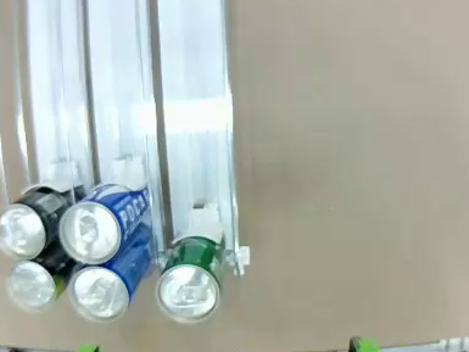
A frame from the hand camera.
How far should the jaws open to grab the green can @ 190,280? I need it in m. 0.046 meters
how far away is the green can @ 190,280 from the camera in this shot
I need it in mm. 348 millimeters
